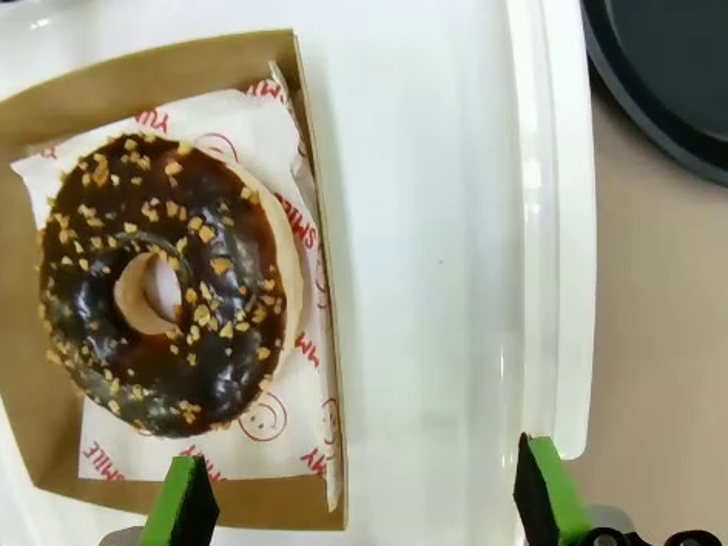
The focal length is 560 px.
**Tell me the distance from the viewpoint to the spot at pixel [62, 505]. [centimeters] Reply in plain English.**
Seen from the camera, the spot at pixel [62, 505] lies at a depth of 22.5 cm.

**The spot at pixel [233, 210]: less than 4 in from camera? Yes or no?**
No.

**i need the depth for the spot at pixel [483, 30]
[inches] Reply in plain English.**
The spot at pixel [483, 30] appears at a camera distance of 5.8 in.

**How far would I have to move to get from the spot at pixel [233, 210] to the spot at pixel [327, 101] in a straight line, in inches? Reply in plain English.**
A string stretched from the spot at pixel [233, 210] to the spot at pixel [327, 101] would measure 1.8 in.

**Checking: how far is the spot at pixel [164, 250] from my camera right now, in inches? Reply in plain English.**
The camera is separated from the spot at pixel [164, 250] by 5.7 in.

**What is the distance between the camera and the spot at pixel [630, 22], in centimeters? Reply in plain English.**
Seen from the camera, the spot at pixel [630, 22] lies at a depth of 14.2 cm.

